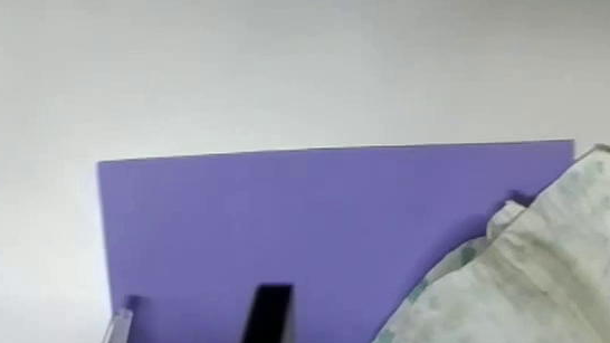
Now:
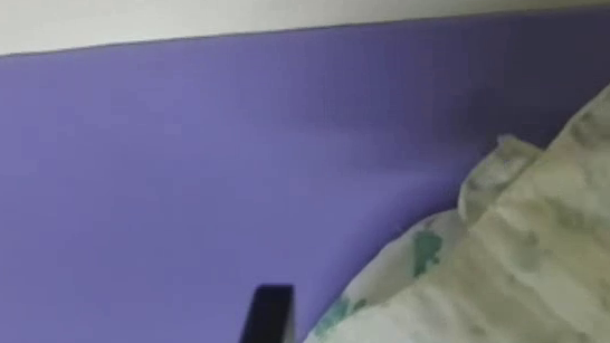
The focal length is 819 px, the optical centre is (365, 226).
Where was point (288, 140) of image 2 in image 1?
[398, 199]
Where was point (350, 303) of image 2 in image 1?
[428, 281]
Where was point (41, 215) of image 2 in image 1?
[264, 234]
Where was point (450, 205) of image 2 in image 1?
[482, 233]
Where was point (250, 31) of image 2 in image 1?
[384, 146]
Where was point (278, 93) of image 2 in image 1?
[395, 176]
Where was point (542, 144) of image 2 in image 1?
[526, 205]
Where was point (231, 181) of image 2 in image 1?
[367, 219]
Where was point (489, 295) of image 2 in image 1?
[503, 270]
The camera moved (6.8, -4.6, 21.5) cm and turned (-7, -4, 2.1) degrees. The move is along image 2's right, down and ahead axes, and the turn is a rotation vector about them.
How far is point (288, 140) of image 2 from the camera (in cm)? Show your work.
Same point in image 1: (398, 199)
Lens distortion: small
Without the rotation = (398, 199) rotated by (7, 4, -2.1) degrees = (453, 95)
Parallax in x = 453 - 288 = 165 px
Pixels from centre = 453 - 365 = 88 px
Depth = (focal length * move right - pixels from centre * move ahead) / parallax = (819 * 6.8 - 88 * 21.5) / 165 = (5569.2 - 1892) / 165 = 3677.2 / 165 = 22.3 cm
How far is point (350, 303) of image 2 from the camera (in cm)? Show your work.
Same point in image 1: (428, 281)
Lens distortion: small
Without the rotation = (428, 281) rotated by (7, 4, -2.1) degrees = (486, 177)
Parallax in x = 486 - 350 = 136 px
Pixels from centre = 486 - 365 = 121 px
Depth = (focal length * move right - pixels from centre * move ahead) / parallax = (819 * 6.8 - 121 * 21.5) / 136 = (5569.2 - 2601.5) / 136 = 2967.7 / 136 = 21.8 cm
